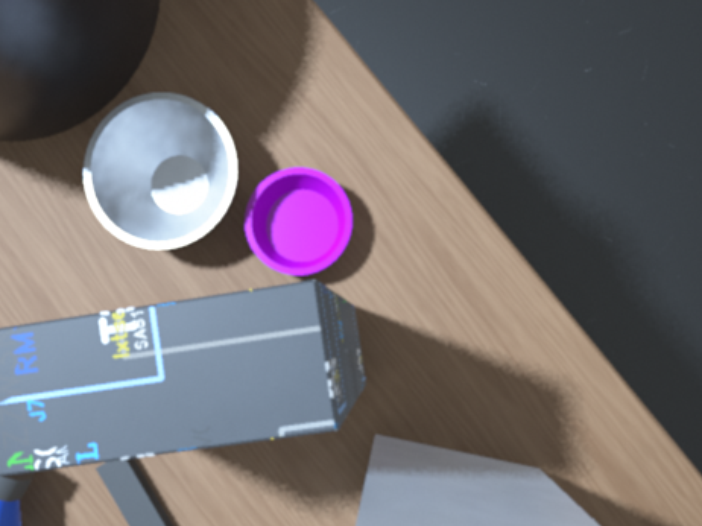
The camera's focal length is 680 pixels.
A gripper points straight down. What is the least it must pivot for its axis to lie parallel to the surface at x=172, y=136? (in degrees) 40
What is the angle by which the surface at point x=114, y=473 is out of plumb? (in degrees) 90
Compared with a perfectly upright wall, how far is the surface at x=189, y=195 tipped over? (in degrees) 90
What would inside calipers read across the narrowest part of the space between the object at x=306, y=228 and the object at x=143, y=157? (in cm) 1.0
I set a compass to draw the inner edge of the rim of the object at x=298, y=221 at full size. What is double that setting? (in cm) 5.2
